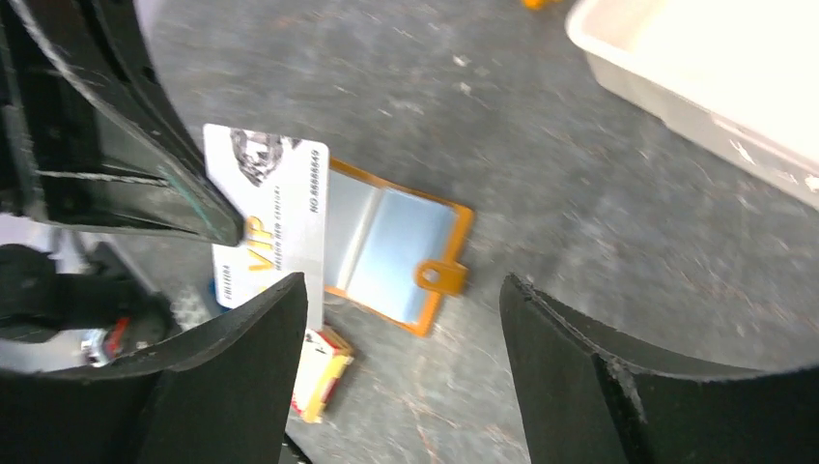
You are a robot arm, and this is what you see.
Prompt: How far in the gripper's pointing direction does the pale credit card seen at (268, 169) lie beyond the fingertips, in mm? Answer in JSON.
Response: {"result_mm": 41}

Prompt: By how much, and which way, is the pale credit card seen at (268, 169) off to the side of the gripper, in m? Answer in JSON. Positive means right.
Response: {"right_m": -0.053}

